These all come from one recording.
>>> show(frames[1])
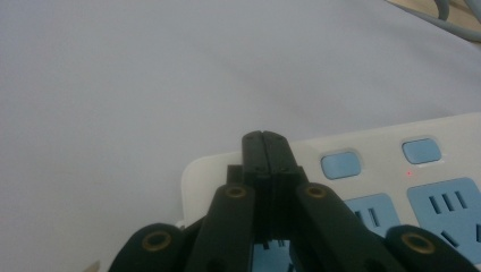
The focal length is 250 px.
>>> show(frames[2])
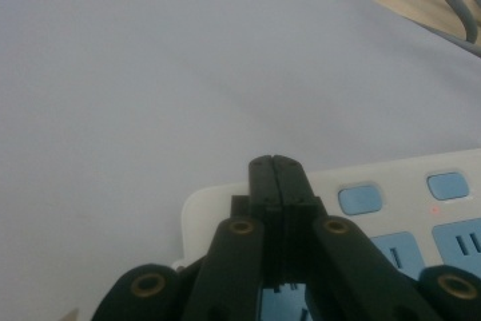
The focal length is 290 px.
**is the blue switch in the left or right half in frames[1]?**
right

